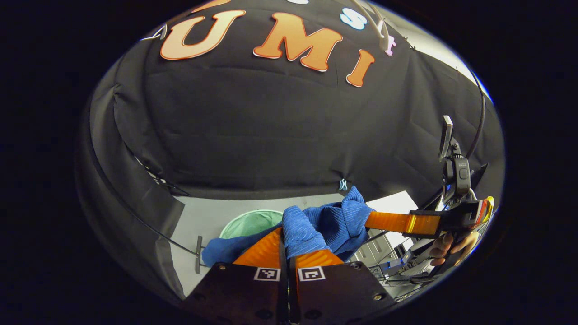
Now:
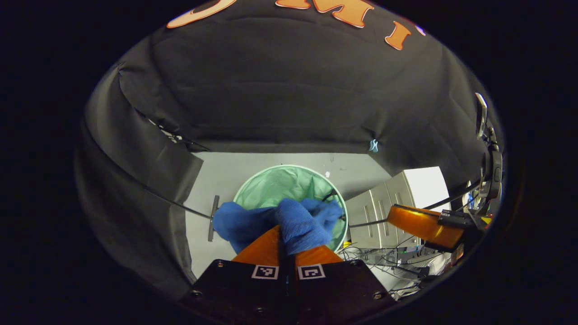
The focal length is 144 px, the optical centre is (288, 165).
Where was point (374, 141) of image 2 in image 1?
[343, 181]
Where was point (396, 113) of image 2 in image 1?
[360, 151]
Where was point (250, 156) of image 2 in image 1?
[228, 202]
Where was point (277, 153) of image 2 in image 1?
[253, 199]
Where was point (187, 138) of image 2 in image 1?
[169, 182]
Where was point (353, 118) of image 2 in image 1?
[320, 163]
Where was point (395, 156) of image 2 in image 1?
[366, 190]
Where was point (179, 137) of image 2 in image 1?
[163, 180]
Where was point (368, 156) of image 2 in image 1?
[339, 195]
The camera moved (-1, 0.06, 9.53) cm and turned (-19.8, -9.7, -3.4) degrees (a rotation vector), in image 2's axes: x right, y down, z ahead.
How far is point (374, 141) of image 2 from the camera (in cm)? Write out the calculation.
Same point in image 1: (343, 181)
Lens distortion: too large to triangulate
Depth ≈ 110.5 cm
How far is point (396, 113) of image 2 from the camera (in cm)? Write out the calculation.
Same point in image 1: (360, 151)
Lens distortion: too large to triangulate
Depth ≈ 76.9 cm
